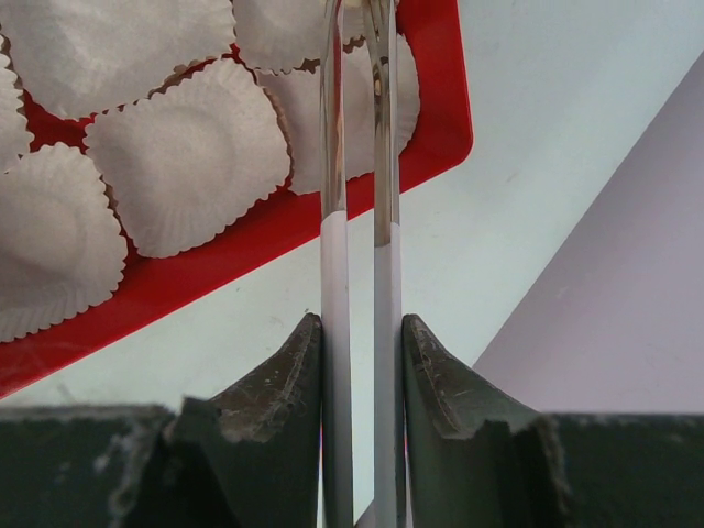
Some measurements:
**Question:** What's the camera's distance to the spot at (431,138) in centimeters? Answer in a sentence.
**Answer:** The photo places the spot at (431,138) at a depth of 26.1cm.

**Question:** So how far is the spot at (79,319) from the spot at (431,138) in centimeters? Answer in a sentence.
**Answer:** As the crow flies, the spot at (79,319) to the spot at (431,138) is 19.7cm.

**Question:** Which is further off, the spot at (8,161) or the spot at (581,394)? Answer in a sentence.
**Answer:** In this photo, of the spot at (8,161) and the spot at (581,394), the more distant one is the spot at (581,394).

**Question:** Tell me how far into the scene the spot at (208,160) sits, measured from the camera. [centimeters] Answer in a sentence.
**Answer:** The distance from the camera to the spot at (208,160) is 23.0cm.

**Question:** Camera distance of the spot at (79,319) in centimeters? Answer in a sentence.
**Answer:** Relative to the camera, the spot at (79,319) sits at a depth of 21.6cm.

**Question:** In this picture, how far from the camera is the spot at (651,352) in centimeters? Answer in a sentence.
**Answer:** From the look of it, the spot at (651,352) is 37.0cm from the camera.

**Question:** Please report the distance between the lens and the spot at (3,220). [centimeters] Answer in a sentence.
**Answer:** The spot at (3,220) is at a depth of 20.6cm.

**Question:** In three-dimensional space, how far apart are the spot at (581,394) and the spot at (208,160) in centimeters? Answer in a sentence.
**Answer:** The direct distance between the spot at (581,394) and the spot at (208,160) works out to 35.3cm.

